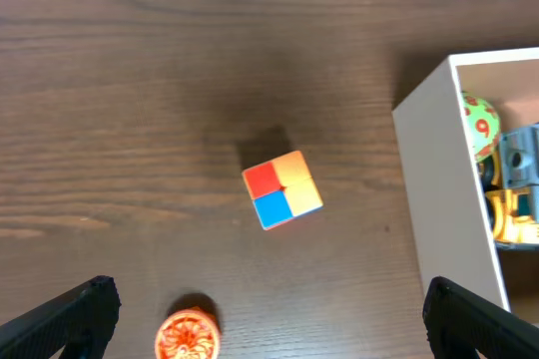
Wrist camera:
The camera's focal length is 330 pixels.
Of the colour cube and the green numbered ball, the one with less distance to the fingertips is the colour cube.
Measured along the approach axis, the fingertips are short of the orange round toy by 4 inches.
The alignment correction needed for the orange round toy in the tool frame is 2 inches to the left and 6 inches down.
